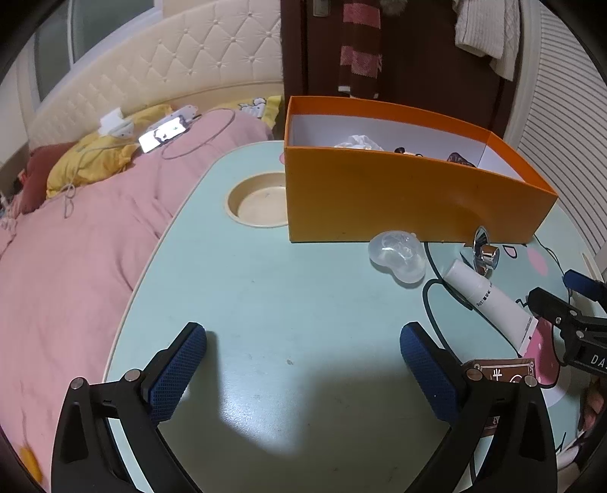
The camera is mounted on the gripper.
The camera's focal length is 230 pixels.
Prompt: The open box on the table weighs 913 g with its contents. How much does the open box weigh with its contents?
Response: 913 g

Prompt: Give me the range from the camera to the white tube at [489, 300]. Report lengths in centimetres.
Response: 10.6 cm or so.

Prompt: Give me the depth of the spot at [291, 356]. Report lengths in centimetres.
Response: I'd estimate 10.5 cm.

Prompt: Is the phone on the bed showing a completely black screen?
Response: No, its screen is lit up.

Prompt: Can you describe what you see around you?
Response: You are over a pale blue-green table holding an open box, a white tube, a clear curved object and some black cable. To the left is a bed with a padded headboard, with a lit phone and yellow bedding near its head. Clothes hang in front of dark wood in the background.

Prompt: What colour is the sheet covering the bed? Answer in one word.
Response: Pink

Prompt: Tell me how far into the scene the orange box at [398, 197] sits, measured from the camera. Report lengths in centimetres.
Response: Roughly 12.4 cm.

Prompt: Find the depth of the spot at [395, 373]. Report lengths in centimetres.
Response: Maybe 9.7 cm.

